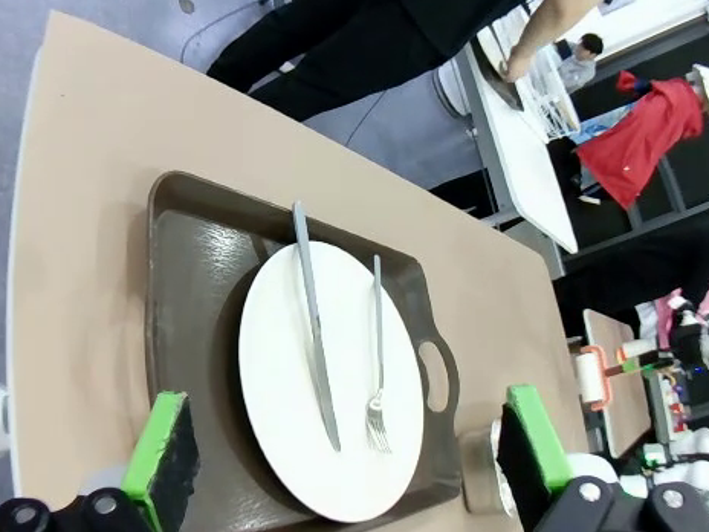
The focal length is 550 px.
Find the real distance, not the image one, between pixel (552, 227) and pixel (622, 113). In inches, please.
38.3 inches
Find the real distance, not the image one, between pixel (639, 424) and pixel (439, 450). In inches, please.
86.3 inches
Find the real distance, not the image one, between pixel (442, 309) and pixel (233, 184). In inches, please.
14.4 inches
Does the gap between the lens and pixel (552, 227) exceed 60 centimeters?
yes
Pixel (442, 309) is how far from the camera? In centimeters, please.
73.9 centimeters
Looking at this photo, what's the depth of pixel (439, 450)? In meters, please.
0.606 meters
